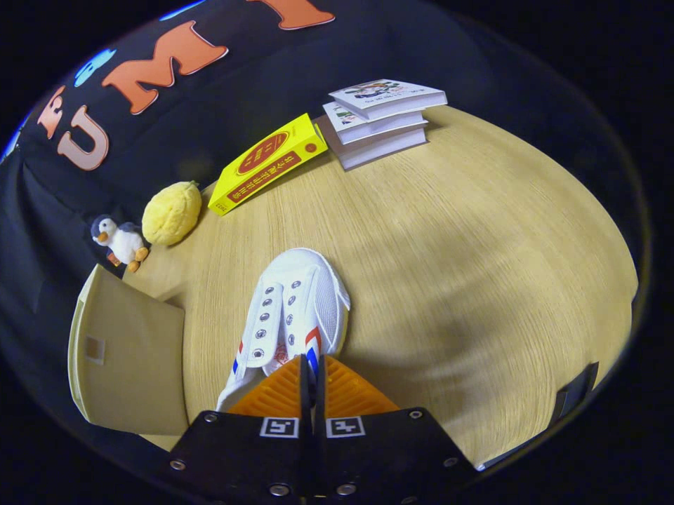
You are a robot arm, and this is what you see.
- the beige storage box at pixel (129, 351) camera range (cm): 16.5
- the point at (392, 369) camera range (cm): 15.8
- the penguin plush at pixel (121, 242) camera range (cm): 44.8
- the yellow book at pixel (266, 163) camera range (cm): 34.3
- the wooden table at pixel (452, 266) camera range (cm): 19.0
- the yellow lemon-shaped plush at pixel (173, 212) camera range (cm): 39.1
